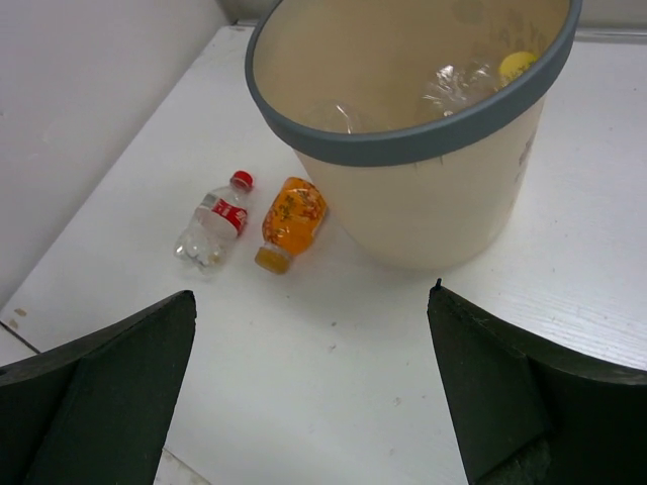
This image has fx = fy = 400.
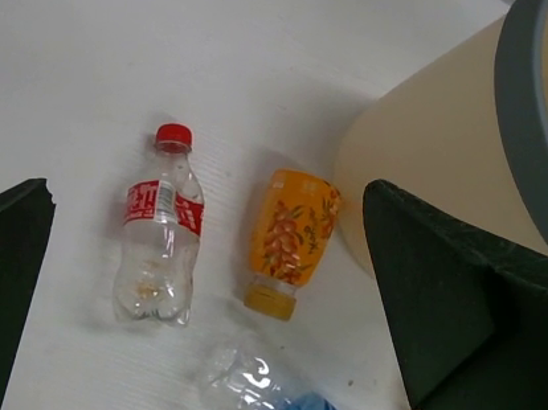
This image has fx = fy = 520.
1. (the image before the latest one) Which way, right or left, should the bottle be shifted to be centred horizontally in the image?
Right
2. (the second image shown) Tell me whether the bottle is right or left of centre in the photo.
Left
